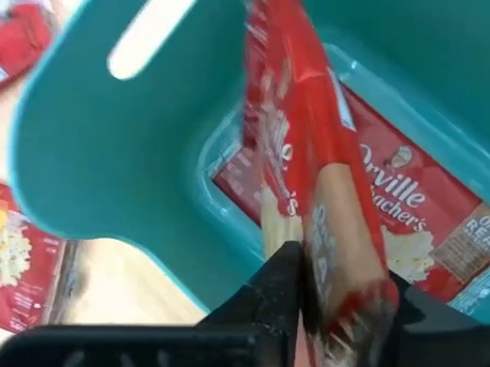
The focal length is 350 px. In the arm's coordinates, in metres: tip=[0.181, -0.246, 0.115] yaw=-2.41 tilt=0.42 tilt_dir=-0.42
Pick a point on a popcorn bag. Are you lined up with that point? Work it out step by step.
Popcorn bag: pixel (2, 261)
Spot straight below the gripper: (327, 227)
Gap right in the image ≈ -0.237 m
Gap up in the image ≈ -0.028 m
Image right, in the arm's axes = (cos(yaw), sin(yaw)) = (cos(-2.41), sin(-2.41)) = (-0.744, -0.668)
Image up, in the arm's axes = (-sin(yaw), cos(yaw)) = (0.668, -0.744)
Move = gap right × image right + gap up × image up = -0.237 × (-0.744, -0.668) + (-0.028) × (0.668, -0.744) = (0.158, 0.179) m
New position = tip + move = (0.181, -0.246) + (0.158, 0.179) = (0.339, -0.067) m
Length of the move = √(0.158² + 0.179²) = 0.239 m
Lined up (within 0.02 m)? 0.239 ≥ 0.02, so no
